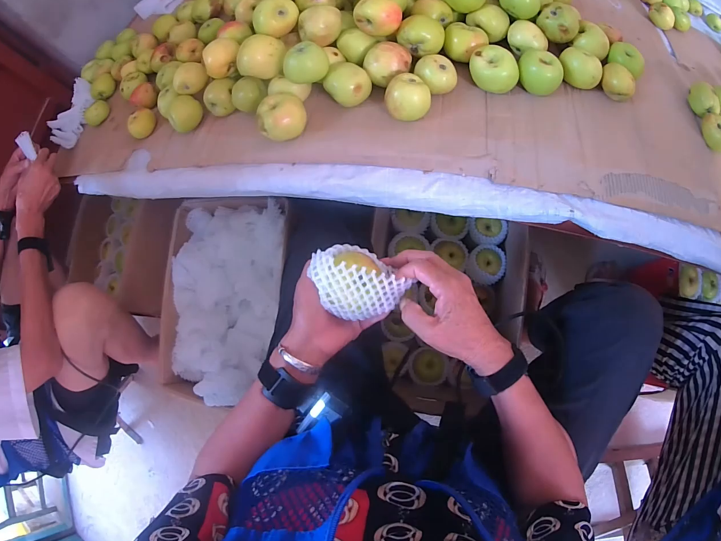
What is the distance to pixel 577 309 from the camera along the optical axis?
1.172 ft

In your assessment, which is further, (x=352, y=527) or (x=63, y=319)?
(x=63, y=319)

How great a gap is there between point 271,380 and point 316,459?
10.0 centimetres

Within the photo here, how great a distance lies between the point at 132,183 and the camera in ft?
1.65

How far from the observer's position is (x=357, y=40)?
0.41 metres

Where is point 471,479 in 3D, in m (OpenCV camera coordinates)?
(0.094, 0.174, 0.247)

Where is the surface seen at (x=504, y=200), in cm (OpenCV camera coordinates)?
(17.2, -8.5, 39.0)

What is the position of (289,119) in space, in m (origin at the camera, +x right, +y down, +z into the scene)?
(-0.089, -0.190, 0.407)

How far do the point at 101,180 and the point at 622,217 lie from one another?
85.6 cm

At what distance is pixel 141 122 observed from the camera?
49.2cm

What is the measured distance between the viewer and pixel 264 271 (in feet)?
2.19

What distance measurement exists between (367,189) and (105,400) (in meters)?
0.70

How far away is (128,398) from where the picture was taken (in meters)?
0.86

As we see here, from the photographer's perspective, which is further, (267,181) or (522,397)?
(267,181)

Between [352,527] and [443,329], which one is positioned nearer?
[352,527]

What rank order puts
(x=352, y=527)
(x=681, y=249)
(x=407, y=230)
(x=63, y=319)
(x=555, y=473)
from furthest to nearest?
(x=407, y=230), (x=63, y=319), (x=681, y=249), (x=555, y=473), (x=352, y=527)

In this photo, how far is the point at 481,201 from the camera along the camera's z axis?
0.40 m

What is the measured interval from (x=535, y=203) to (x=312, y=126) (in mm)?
304

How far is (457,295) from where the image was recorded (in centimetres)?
31.6

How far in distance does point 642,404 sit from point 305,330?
0.88m

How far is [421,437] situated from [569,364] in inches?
7.19

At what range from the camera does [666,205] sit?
33.9cm

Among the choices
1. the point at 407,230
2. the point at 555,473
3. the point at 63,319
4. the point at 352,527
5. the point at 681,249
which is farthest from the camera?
the point at 407,230
